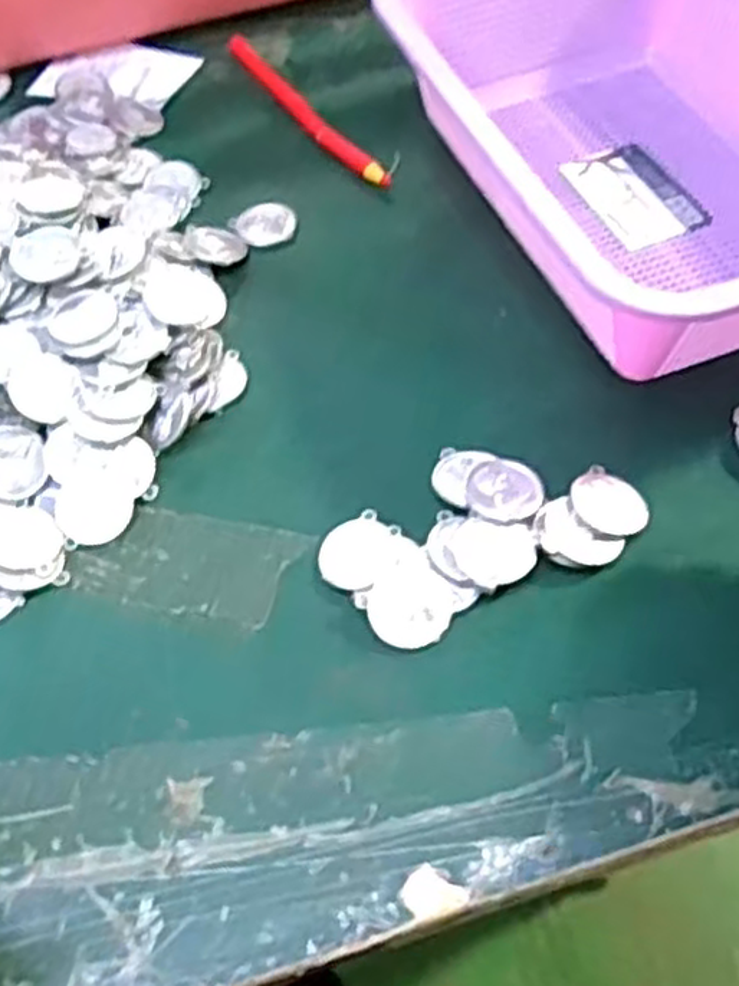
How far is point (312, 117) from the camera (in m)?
0.522
